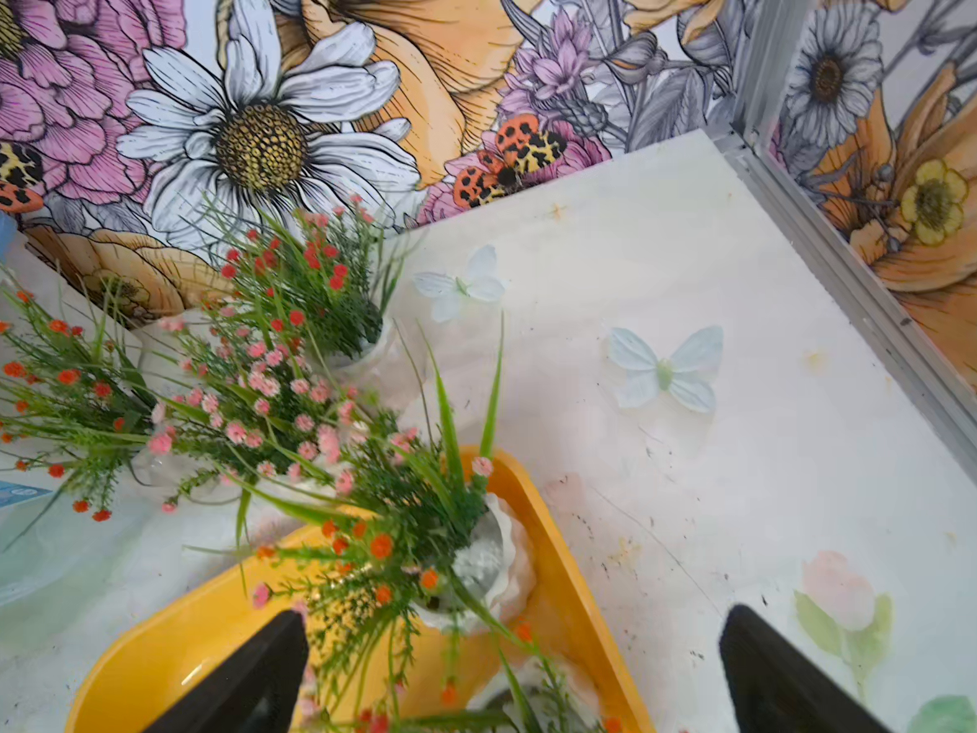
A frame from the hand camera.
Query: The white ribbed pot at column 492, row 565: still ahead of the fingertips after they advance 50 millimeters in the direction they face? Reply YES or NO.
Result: YES
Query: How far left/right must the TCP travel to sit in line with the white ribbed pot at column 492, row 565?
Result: Left by 1.2 centimeters
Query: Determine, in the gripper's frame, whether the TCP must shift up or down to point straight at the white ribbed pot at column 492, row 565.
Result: Down
